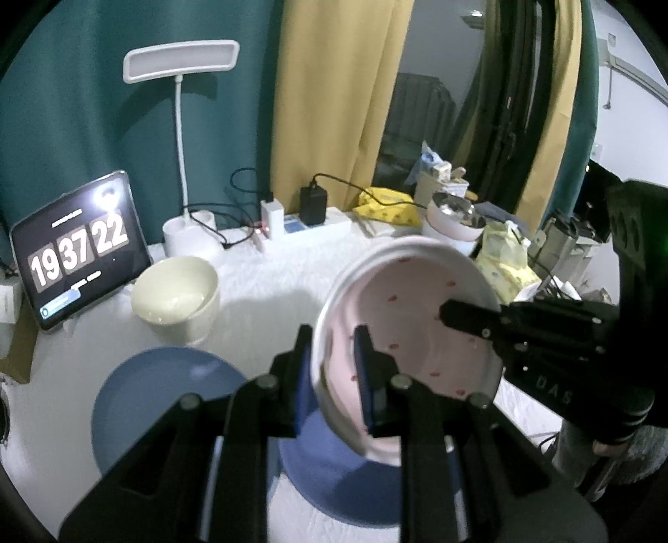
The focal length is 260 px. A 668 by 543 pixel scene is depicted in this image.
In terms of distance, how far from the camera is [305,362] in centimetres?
9.6

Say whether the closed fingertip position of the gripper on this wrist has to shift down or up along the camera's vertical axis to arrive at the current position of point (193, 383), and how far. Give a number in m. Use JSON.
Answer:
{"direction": "down", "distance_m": 0.082}

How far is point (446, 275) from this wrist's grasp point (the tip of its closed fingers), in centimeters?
8.1

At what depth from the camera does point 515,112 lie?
0.721 meters

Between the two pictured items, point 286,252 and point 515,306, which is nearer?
point 515,306

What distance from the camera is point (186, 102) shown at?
269 millimetres

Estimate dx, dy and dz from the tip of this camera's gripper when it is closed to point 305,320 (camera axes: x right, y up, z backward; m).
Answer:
(-0.034, -0.032, -0.203)

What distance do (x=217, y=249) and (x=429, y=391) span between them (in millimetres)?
408

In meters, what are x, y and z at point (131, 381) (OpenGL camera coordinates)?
(-0.209, -0.117, -0.187)

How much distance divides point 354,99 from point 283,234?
27.0cm

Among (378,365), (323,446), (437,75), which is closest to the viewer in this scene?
(378,365)

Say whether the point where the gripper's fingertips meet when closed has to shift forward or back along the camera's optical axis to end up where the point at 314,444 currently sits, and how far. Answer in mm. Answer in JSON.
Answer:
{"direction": "forward", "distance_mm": 65}

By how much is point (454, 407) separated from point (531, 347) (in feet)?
0.179

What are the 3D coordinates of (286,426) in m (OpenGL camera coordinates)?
(-0.014, -0.047, -0.066)

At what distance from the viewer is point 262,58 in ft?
1.008

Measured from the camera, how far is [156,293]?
0.936 ft

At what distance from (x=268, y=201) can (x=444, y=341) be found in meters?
0.349

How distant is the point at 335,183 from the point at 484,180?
865mm

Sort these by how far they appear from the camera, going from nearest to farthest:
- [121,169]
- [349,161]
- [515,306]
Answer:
[515,306] < [121,169] < [349,161]

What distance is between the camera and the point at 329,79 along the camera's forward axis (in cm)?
32.5

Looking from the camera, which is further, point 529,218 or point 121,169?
point 529,218

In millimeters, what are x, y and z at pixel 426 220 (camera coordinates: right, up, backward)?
(177, 93, -453)

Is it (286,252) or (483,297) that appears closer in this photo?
(483,297)

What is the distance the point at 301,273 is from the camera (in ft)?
1.329

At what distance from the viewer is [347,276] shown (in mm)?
128

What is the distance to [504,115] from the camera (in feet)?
2.456
